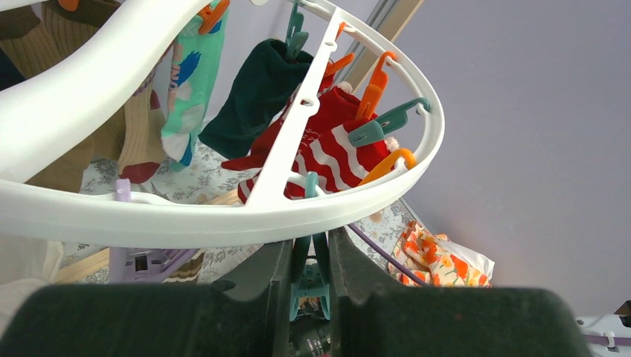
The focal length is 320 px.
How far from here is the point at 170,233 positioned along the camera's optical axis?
3.69 inches

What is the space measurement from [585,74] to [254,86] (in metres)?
0.586

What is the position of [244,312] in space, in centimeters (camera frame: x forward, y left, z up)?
(4.5, 1.0, -1.8)

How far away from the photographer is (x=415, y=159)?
18.0 cm

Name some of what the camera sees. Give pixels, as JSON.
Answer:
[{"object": "hanger", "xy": [223, 216]}]

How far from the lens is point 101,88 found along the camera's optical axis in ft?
0.383

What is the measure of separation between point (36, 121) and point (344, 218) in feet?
0.354

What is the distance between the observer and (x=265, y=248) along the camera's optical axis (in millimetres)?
102

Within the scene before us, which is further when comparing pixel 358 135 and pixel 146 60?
pixel 358 135

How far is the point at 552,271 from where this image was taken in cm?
72.7

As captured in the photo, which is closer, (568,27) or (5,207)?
(5,207)

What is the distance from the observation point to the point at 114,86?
0.120 m

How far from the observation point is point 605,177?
0.595 metres

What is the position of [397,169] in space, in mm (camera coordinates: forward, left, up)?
(163, -41, 6)

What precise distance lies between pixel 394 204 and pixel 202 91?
579mm

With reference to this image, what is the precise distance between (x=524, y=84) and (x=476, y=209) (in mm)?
312

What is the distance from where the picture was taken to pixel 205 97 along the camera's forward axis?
454 mm

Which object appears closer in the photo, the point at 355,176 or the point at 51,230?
the point at 51,230
